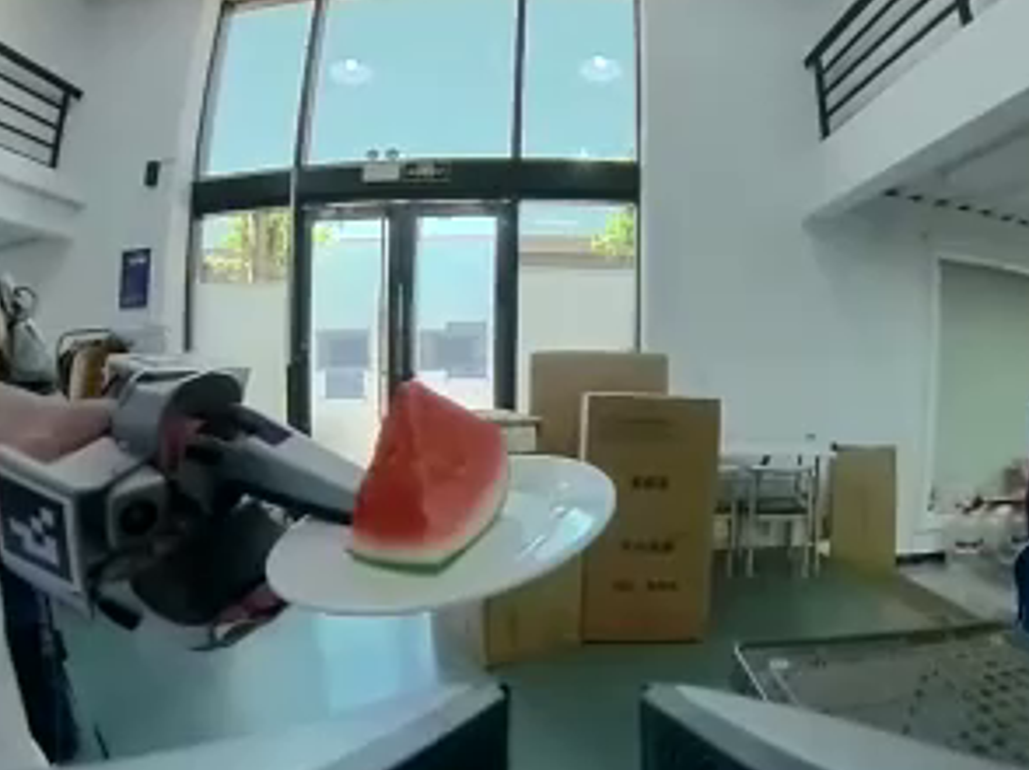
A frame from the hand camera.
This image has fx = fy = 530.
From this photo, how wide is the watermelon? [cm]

5.5

